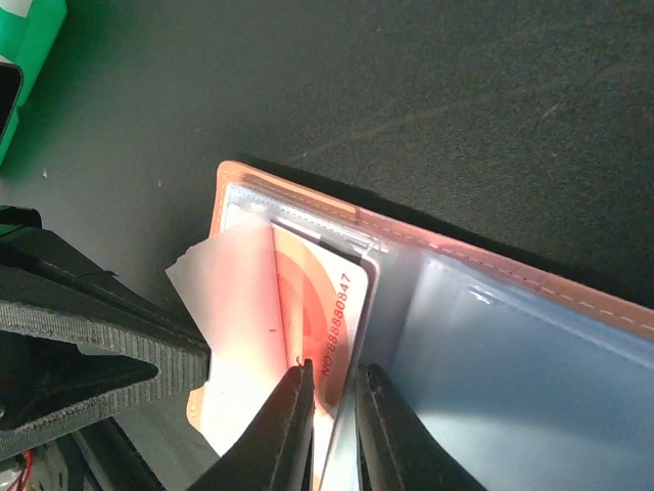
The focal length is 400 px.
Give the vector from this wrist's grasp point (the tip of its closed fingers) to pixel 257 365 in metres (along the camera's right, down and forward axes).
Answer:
(-0.021, 0.000, 0.016)

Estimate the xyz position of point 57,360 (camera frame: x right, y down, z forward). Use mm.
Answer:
(-98, 42, 146)

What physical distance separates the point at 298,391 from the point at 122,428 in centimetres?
18.1

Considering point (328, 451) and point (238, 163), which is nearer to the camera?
point (328, 451)

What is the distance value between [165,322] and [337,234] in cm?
7.4

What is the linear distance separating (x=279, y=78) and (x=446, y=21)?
2.03 inches

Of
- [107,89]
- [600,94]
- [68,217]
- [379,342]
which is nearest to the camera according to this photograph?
[600,94]

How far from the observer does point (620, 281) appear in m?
0.067

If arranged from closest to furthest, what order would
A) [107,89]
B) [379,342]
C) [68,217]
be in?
[379,342] → [107,89] → [68,217]

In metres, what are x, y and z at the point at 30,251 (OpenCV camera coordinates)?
(-0.098, 0.001, 0.132)

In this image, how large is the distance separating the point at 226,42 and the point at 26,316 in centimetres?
10.4

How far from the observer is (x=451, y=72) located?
8.4 centimetres

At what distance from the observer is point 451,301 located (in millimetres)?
79

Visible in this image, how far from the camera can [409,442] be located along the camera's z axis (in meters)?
0.059

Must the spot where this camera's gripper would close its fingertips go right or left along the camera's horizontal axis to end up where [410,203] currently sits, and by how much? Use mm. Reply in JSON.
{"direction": "right", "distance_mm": 17}

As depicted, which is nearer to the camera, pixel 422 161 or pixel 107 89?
pixel 422 161

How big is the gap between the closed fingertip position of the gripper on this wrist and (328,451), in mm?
19

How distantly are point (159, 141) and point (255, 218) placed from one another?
0.277 ft

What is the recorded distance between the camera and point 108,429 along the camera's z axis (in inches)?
9.15

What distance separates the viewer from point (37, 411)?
12.8 cm

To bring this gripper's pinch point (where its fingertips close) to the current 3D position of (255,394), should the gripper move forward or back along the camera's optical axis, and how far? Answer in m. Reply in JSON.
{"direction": "forward", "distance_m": 0.021}

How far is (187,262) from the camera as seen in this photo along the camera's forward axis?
11.0cm

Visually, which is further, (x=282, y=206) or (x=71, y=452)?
(x=71, y=452)

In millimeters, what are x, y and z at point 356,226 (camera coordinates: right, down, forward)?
(8, -5, 93)

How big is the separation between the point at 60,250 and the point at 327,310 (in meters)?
0.106

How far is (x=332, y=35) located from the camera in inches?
4.09

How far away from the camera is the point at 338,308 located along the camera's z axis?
91 millimetres
